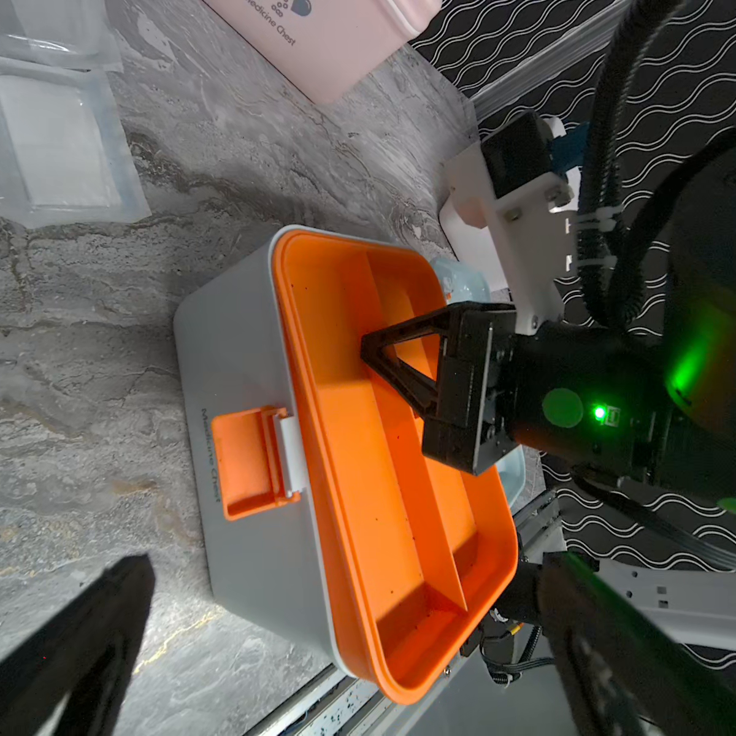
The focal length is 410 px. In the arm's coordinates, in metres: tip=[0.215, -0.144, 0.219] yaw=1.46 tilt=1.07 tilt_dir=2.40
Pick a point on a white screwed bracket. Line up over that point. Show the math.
White screwed bracket: at (517, 216)
Where the gripper would land: (78, 530)
Gap right in the image ≈ 0.103 m
Gap up in the image ≈ 0.137 m
Image right, in the arm's axes = (cos(yaw), sin(yaw)) = (cos(1.46), sin(1.46)) = (0.111, 0.994)
Image up, in the arm's axes = (-sin(yaw), cos(yaw)) = (-0.994, 0.111)
Move = gap right × image right + gap up × image up = 0.103 × (0.111, 0.994) + 0.137 × (-0.994, 0.111) = (-0.125, 0.118) m
New position = tip + move = (0.215, -0.144) + (-0.125, 0.118) = (0.090, -0.026) m
Distance to move = √((-0.125)² + 0.118²) = 0.172 m
Lined up before moving (within 0.02 m)? 0.172 ≥ 0.02, so no
